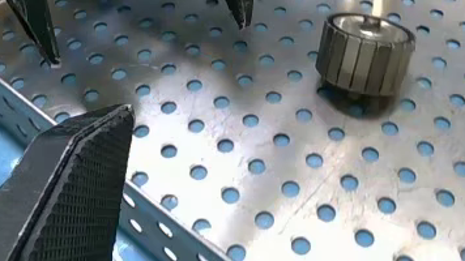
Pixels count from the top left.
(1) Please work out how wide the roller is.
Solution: roughly 35 mm
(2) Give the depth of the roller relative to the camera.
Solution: 187 mm from the camera.
